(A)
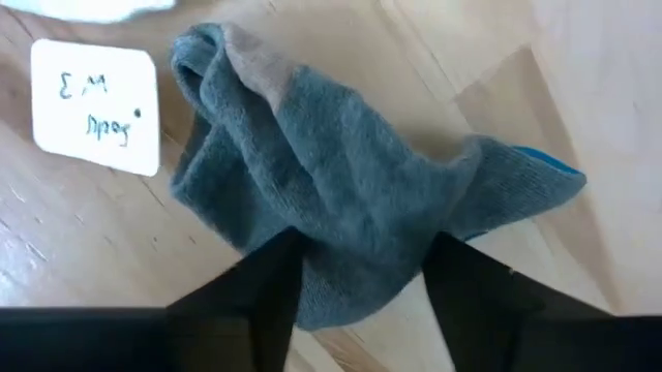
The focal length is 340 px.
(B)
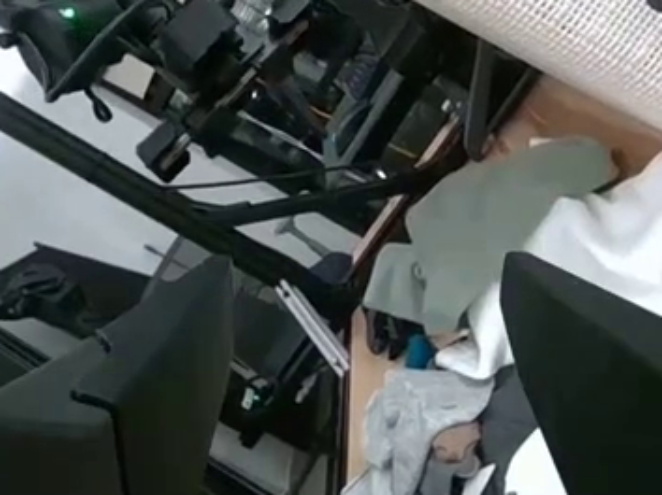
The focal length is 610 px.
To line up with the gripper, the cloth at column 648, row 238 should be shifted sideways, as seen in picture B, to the left.
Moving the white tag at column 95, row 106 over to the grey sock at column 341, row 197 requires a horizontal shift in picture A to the right.
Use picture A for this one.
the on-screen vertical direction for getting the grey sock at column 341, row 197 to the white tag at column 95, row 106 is up
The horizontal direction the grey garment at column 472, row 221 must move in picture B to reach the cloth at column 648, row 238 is right.
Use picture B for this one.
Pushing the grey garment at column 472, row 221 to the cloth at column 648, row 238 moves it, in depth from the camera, closer
